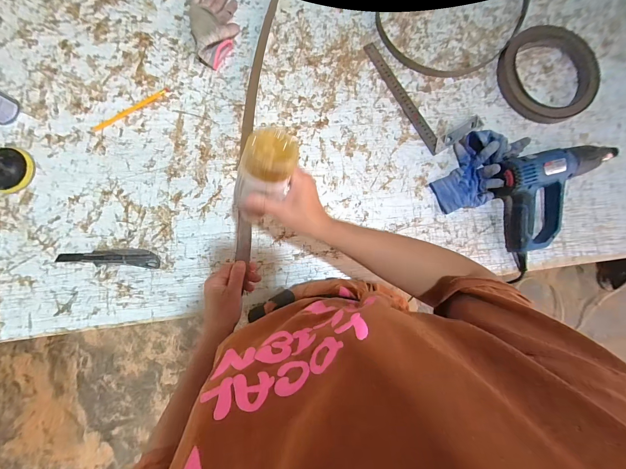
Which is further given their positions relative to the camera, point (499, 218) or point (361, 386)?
point (499, 218)

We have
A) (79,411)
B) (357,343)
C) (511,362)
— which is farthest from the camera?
(79,411)

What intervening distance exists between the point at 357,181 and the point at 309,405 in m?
0.454

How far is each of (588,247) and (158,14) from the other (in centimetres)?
102.9

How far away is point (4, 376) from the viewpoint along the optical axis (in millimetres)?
1107

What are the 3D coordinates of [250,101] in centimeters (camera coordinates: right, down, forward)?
(-12.4, -26.9, 56.0)

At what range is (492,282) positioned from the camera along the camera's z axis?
321mm

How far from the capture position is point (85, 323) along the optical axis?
1.672ft

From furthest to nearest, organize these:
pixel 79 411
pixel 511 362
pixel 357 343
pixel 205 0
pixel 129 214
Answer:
pixel 79 411
pixel 205 0
pixel 129 214
pixel 357 343
pixel 511 362

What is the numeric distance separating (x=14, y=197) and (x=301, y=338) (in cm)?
61.4

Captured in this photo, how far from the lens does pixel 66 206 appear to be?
0.533 m

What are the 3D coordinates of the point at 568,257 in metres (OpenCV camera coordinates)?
(0.523, 0.048, 0.568)

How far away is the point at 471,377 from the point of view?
195 mm

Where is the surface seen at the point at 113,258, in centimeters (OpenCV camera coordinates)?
(-37.0, 4.5, 51.8)

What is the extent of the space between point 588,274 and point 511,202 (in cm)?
76.9

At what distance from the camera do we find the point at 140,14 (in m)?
0.602

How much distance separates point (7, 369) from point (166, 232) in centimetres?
122.2

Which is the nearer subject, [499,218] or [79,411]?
[499,218]

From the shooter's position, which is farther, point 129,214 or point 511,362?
point 129,214

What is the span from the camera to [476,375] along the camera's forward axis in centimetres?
19.7

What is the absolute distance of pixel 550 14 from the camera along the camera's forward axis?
25.86 inches

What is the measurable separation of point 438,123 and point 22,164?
83.3cm

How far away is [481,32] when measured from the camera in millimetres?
642
